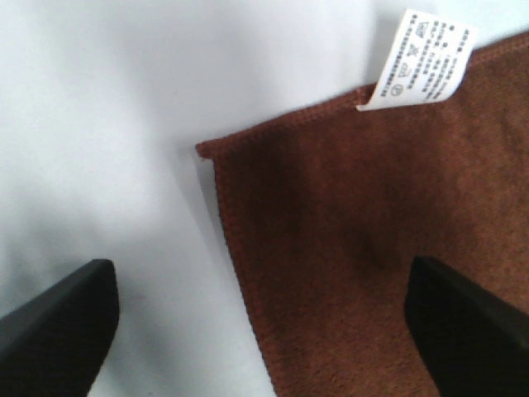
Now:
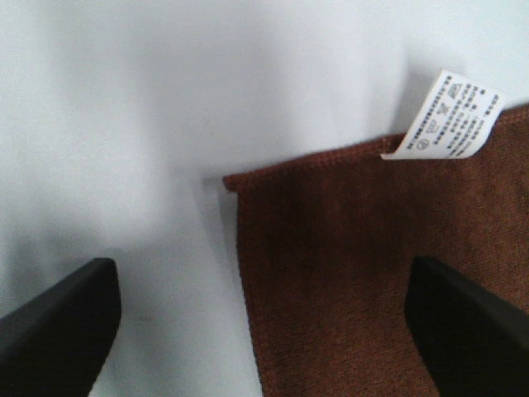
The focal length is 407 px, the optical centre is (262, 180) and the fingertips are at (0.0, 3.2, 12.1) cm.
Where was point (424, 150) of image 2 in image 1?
[399, 96]
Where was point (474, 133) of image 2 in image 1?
[449, 73]
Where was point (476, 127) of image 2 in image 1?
[450, 66]
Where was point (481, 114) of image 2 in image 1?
[453, 52]
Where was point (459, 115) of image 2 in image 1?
[431, 55]
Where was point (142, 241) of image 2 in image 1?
[135, 233]
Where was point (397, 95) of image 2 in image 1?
[367, 44]
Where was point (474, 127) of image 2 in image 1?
[447, 67]
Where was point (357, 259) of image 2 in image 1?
[344, 215]
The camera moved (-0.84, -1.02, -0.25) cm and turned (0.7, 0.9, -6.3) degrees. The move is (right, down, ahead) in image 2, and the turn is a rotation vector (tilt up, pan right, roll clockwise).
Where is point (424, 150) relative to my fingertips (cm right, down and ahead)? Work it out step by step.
Same point in image 1: (399, 96)
Lens distortion: small
With the camera's turn undone = (399, 96) rotated by (-0.7, -0.9, 6.3) degrees = (400, 117)
Shift in y = 117 − 150 = -33 px
Pixels from centre = 117 − 180 = -63 px
Depth = (focal length × move down − pixels from centre × move ahead) / shift = (407 × (-1.02) − (-63) × (-0.25)) / (-33) = (-415.14 − 15.75) / (-33) = -430.89 / (-33) = 13.1 cm
Right of the camera = (x − centre x) × depth / focal length = (424 − 262) × 13.1 / 407 = 5.2 cm
Down from the camera = (y − centre y) × depth / focal length = (150 − 180) × 13.1 / 407 = -1.0 cm
Offset = (right, down, depth) − fingertips = (5.2, -1.0, 13.1) − (0.0, 3.2, 12.1) = (5.2, -4.2, 1.0) cm
Between the fingers? no
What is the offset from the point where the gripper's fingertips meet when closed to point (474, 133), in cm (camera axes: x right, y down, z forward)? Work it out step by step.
Same point in image 1: (449, 73)
Lens distortion: small
With the camera's turn undone = (449, 73) rotated by (-0.7, -0.9, 6.3) degrees = (451, 100)
Shift in y = 100 − 133 = -33 px
Pixels from centre = 100 − 180 = -80 px
Depth = (focal length × move down − pixels from centre × move ahead) / shift = (407 × (-1.02) − (-80) × (-0.25)) / (-33) = (-415.14 − 20) / (-33) = -435.14 / (-33) = 13.2 cm
Right of the camera = (x − centre x) × depth / focal length = (474 − 262) × 13.2 / 407 = 6.9 cm
Down from the camera = (y − centre y) × depth / focal length = (133 − 180) × 13.2 / 407 = -1.5 cm
Offset = (right, down, depth) − fingertips = (6.9, -1.5, 13.2) − (0.0, 3.2, 12.1) = (6.9, -4.7, 1.1) cm
Between the fingers? no
